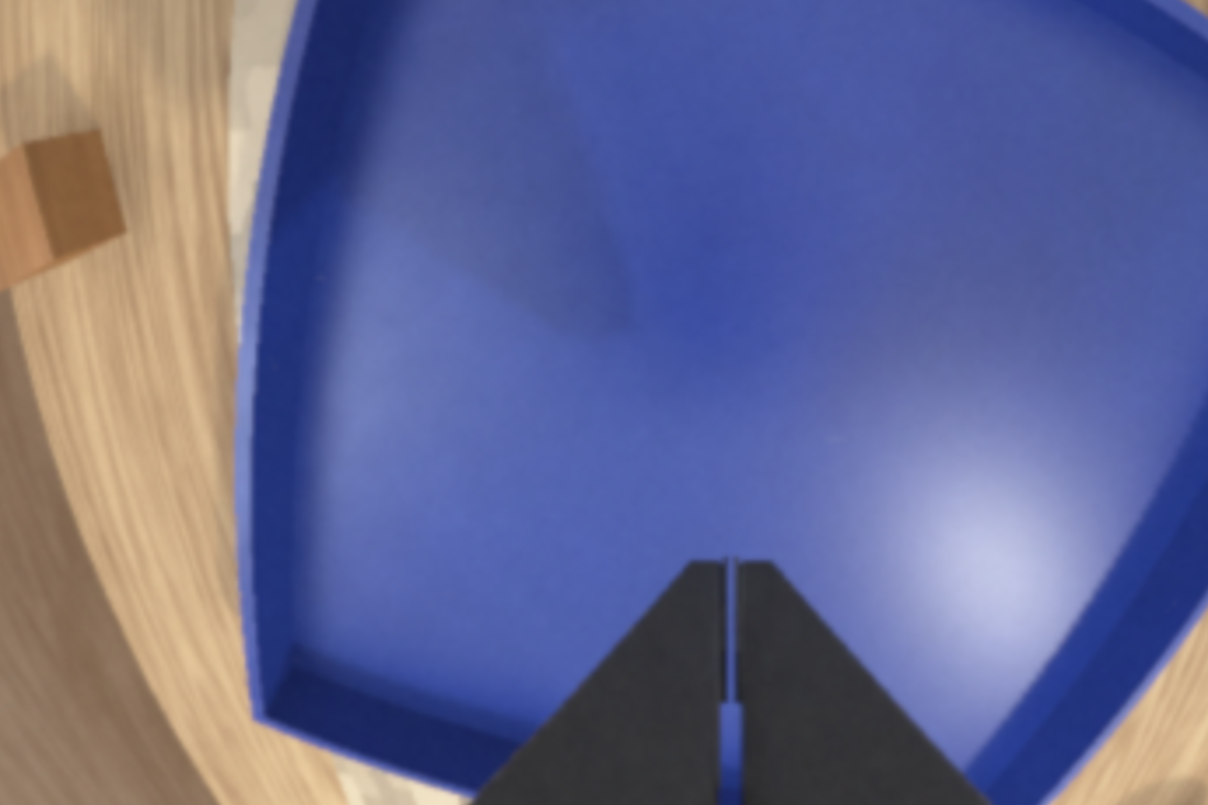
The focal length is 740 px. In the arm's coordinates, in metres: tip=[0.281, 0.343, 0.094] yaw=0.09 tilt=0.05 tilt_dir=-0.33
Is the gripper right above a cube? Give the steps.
Cube: pixel (47, 204)
Where the gripper would land: (723, 463)
Error right in the picture ≈ -0.166 m
Error up in the picture ≈ 0.078 m
Picture right, in the arm's axes = (cos(yaw), sin(yaw)) = (cos(0.09), sin(0.09)) = (0.996, 0.090)
Picture up, in the arm's axes = (-sin(yaw), cos(yaw)) = (-0.090, 0.996)
Move = error right × picture right + error up × picture up = -0.166 × (0.996, 0.090) + 0.078 × (-0.090, 0.996) = (-0.172, 0.063) m
Target = tip + move = (0.281, 0.343) + (-0.172, 0.063) = (0.109, 0.406) m
Distance to move = √((-0.172)² + 0.063²) = 0.183 m
Lined up (within 0.02 m)? 0.183 ≥ 0.02, so no
